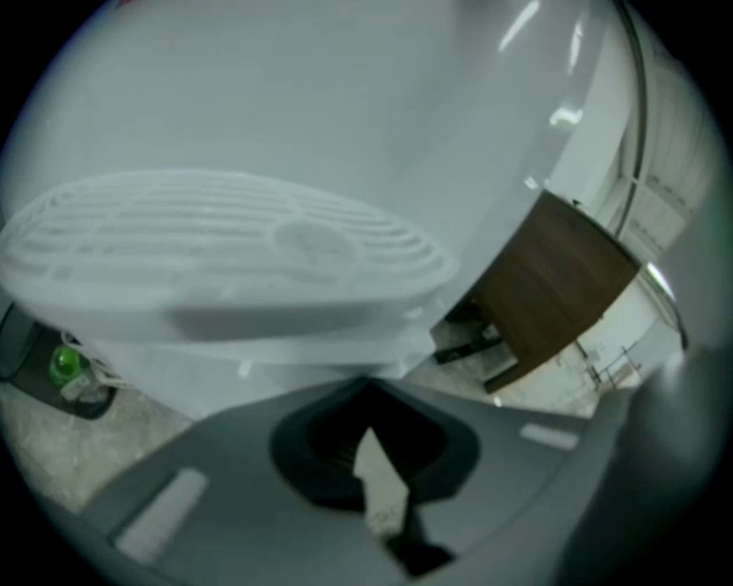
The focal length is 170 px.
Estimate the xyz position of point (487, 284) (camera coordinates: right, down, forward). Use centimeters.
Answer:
(52.3, -3.5, 67.0)

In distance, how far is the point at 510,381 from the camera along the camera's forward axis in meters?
0.530

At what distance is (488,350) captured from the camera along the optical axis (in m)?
0.809

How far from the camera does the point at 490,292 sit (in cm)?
65.6

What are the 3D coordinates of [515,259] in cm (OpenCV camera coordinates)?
(59.4, -13.4, 56.3)

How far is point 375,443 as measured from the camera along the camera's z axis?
35.1 cm

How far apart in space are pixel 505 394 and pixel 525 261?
61.9 centimetres

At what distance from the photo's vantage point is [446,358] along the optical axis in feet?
2.144

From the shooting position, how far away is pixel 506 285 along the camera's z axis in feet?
1.954

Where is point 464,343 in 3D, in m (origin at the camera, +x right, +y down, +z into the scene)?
(0.479, 0.257, 0.775)

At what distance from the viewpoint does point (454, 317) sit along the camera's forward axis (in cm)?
85.3

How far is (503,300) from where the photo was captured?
0.604 metres

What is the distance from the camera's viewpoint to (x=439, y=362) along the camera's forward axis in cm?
63.0
